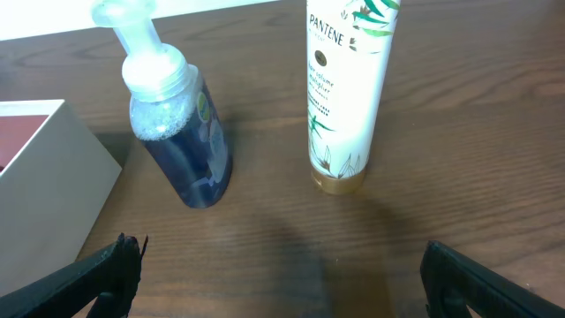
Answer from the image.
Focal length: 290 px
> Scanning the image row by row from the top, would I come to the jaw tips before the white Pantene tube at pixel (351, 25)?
no
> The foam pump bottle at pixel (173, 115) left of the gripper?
yes
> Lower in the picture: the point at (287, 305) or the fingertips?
the point at (287, 305)
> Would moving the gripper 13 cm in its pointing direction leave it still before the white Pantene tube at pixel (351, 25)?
no
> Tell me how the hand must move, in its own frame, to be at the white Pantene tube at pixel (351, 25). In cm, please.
3.4 cm right; 7.2 cm up; 8.0 cm forward
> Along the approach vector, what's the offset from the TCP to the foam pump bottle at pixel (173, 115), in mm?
111 mm
